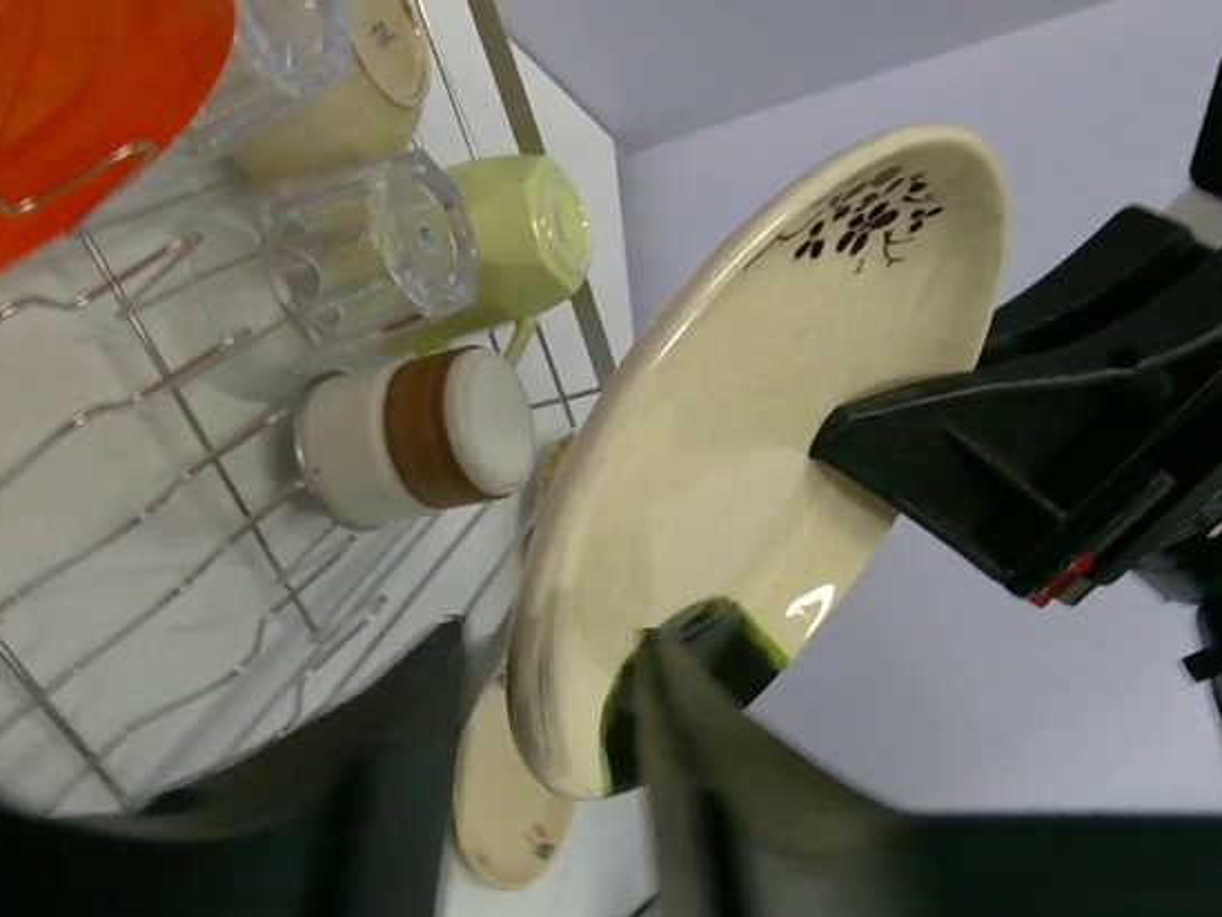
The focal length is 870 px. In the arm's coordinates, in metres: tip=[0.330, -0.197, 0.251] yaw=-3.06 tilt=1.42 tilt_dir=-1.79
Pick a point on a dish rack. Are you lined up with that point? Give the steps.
Dish rack: pixel (123, 602)
Where the gripper would land if lowered straight down: (552, 643)
Gap right in the picture ≈ 0.076 m, ignoring height (the point only appears left of the landing spot because of the viewpoint)
Gap up in the picture ≈ 0.056 m
Picture right, in the arm's axes = (cos(yaw), sin(yaw)) = (cos(-3.06), sin(-3.06)) = (-0.997, -0.082)
Picture up, in the arm's axes = (-sin(yaw), cos(yaw)) = (0.082, -0.997)
Move = gap right · picture right + gap up · picture up = 0.076 · (-0.997, -0.082) + 0.056 · (0.082, -0.997) = (-0.071, -0.062) m
Target = tip + move = (0.330, -0.197) + (-0.071, -0.062) = (0.259, -0.259) m
Length of the move = √((-0.071)² + (-0.062)²) = 0.094 m
Lined up (within 0.02 m)? 0.094 ≥ 0.02, so no
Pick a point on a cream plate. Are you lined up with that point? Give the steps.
Cream plate: pixel (853, 290)
Where the gripper would land if lowered straight down: (552, 643)
Gap right in the picture ≈ 0.028 m
Gap up in the picture ≈ 0.074 m
Picture right, in the arm's axes = (cos(yaw), sin(yaw)) = (cos(-3.06), sin(-3.06)) = (-0.997, -0.082)
Picture up, in the arm's axes = (-sin(yaw), cos(yaw)) = (0.082, -0.997)
Move = gap right · picture right + gap up · picture up = 0.028 · (-0.997, -0.082) + 0.074 · (0.082, -0.997) = (-0.022, -0.076) m
Target = tip + move = (0.330, -0.197) + (-0.022, -0.076) = (0.308, -0.273) m
Length of the move = √((-0.022)² + (-0.076)²) = 0.079 m
Lined up (within 0.02 m)? 0.079 ≥ 0.02, so no
